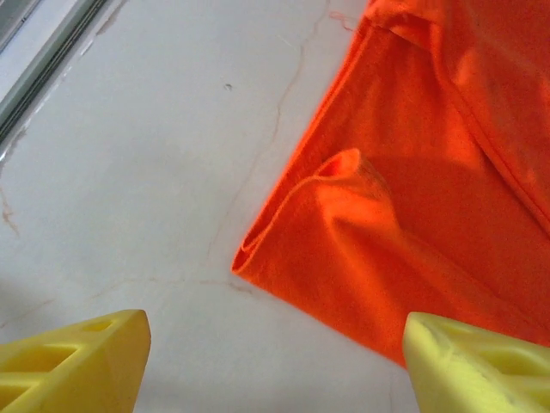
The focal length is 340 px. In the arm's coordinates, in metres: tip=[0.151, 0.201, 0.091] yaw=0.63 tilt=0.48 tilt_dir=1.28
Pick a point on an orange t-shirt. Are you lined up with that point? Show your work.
Orange t-shirt: at (413, 206)
Going straight down, the gripper lands at: (216, 248)
Error right in the picture ≈ 0.115 m
Error up in the picture ≈ 0.014 m
Picture right, in the arm's axes = (cos(yaw), sin(yaw)) = (cos(0.63), sin(0.63)) = (0.808, 0.589)
Picture up, in the arm's axes = (-sin(yaw), cos(yaw)) = (-0.589, 0.808)
Move = error right × picture right + error up × picture up = 0.115 × (0.808, 0.589) + 0.014 × (-0.589, 0.808) = (0.085, 0.079) m
Target = tip + move = (0.151, 0.201) + (0.085, 0.079) = (0.236, 0.280) m
Length of the move = √(0.085² + 0.079²) = 0.116 m
Lined up (within 0.02 m)? 0.116 ≥ 0.02, so no
